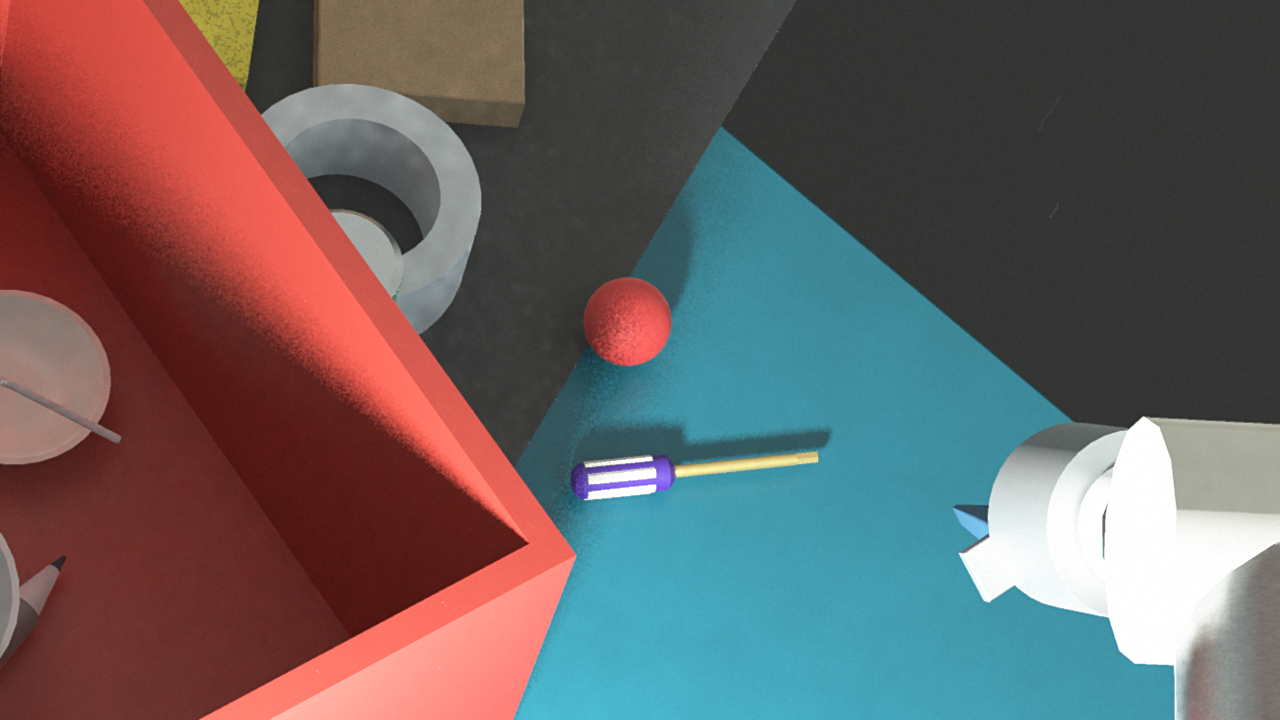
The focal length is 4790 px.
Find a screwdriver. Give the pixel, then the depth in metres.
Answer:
[661,472], 2.134 metres

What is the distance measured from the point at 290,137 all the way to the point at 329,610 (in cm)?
21.9

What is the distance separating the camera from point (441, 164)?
84.78 inches

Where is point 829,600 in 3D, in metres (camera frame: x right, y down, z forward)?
(0.085, 0.107, 2.137)

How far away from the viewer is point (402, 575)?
1996mm

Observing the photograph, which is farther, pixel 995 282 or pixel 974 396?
pixel 995 282

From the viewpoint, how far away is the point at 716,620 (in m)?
2.12

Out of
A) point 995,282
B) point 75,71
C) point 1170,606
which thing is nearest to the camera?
point 1170,606

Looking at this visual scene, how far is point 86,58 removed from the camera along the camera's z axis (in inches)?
80.39

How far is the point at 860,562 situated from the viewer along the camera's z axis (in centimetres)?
214.9

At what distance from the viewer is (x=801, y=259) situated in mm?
2223

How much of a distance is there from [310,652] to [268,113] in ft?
0.82

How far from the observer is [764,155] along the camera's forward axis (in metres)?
3.14

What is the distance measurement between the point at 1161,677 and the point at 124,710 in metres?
0.47

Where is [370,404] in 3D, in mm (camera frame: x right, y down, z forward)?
(-109, 18, 1944)

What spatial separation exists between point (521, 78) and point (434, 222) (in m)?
0.10

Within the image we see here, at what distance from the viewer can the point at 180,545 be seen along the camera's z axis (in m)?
2.08

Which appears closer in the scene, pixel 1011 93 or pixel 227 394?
pixel 227 394
